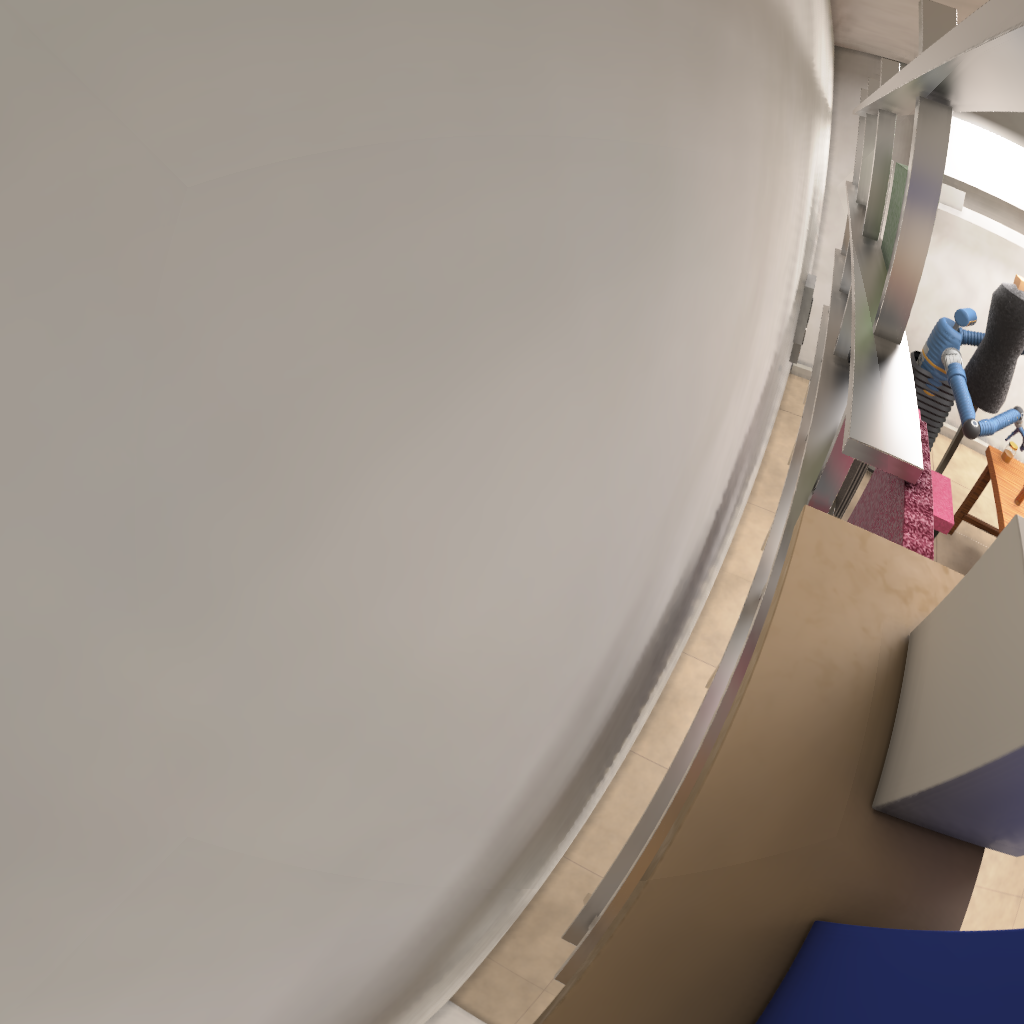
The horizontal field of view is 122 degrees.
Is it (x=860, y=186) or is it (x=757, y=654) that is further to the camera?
(x=860, y=186)

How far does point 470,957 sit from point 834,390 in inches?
74.46

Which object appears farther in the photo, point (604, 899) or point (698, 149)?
point (604, 899)

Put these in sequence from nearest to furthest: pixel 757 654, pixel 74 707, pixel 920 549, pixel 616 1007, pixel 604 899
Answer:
pixel 74 707 → pixel 616 1007 → pixel 757 654 → pixel 920 549 → pixel 604 899

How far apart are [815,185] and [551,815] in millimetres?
1499

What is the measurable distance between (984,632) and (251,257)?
0.409 m

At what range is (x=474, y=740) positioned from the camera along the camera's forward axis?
0.130m

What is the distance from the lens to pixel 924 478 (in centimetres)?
49.9

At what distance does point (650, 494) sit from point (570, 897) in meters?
2.217

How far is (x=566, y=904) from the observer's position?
1.597m

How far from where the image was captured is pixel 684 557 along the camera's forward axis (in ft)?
1.415

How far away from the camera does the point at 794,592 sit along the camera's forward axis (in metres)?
0.400

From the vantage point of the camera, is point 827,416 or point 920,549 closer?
point 920,549

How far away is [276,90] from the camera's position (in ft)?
0.089

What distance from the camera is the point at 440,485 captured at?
2.86 inches

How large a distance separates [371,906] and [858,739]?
38.7 cm

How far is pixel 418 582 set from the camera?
0.077 m

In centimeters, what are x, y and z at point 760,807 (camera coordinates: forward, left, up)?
(28.3, -18.9, -22.5)

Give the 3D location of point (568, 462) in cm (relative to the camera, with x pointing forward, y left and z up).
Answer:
(11.1, -1.3, 1.2)

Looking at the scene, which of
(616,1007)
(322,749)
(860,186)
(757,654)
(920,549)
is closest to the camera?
(322,749)

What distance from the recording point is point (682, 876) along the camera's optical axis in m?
0.261

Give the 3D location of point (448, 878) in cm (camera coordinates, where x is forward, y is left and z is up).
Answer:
(18.1, 3.0, -17.4)
